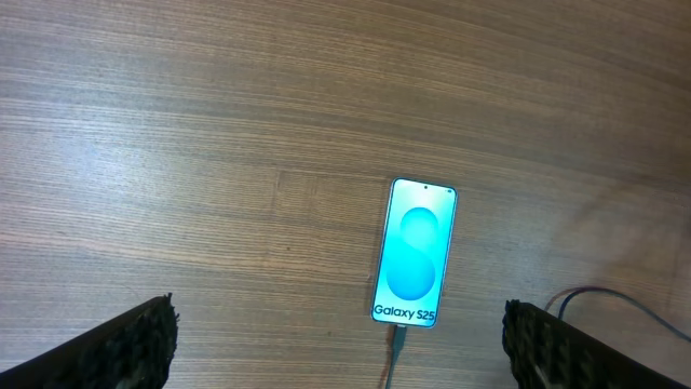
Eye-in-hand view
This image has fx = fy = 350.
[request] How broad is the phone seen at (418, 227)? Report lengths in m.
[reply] 0.068
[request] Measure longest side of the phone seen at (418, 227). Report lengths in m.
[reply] 0.145
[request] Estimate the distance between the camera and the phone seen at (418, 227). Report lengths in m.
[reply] 0.356
